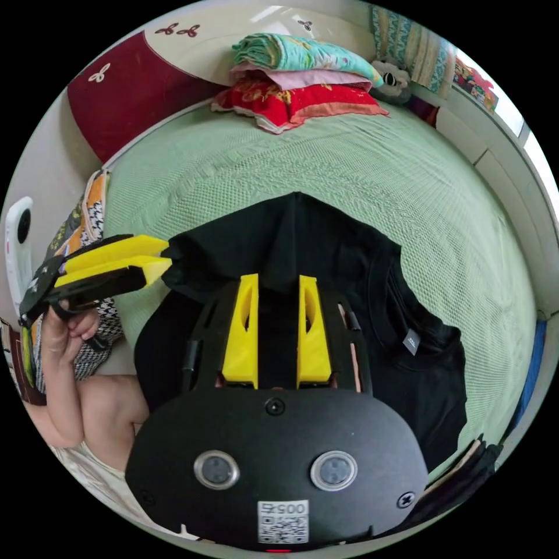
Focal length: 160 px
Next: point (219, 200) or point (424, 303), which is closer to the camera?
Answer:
point (424, 303)
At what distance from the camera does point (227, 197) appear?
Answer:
27 centimeters
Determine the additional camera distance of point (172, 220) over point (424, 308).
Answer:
8 centimeters
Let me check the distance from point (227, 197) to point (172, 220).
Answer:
12 centimeters
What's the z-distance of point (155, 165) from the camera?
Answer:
33 centimeters
